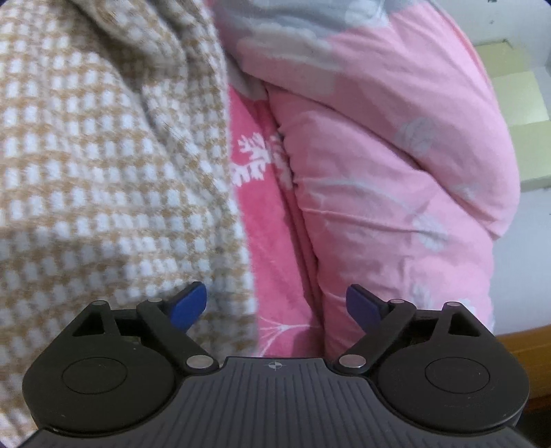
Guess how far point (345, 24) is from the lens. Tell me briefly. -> In camera coordinates, point (345, 24) has a depth of 190 millimeters.
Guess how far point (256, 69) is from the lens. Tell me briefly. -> In camera coordinates, point (256, 69) has a depth of 220 millimeters.
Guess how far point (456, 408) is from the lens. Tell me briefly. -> In camera coordinates, point (456, 408) has a depth of 37 millimeters.
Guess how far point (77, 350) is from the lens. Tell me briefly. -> In camera coordinates, point (77, 350) has a depth of 50 millimeters.
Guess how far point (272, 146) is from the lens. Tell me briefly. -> In camera coordinates, point (272, 146) has a depth of 255 millimeters.
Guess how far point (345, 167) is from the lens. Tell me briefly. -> In camera coordinates, point (345, 167) has a depth of 229 millimeters.
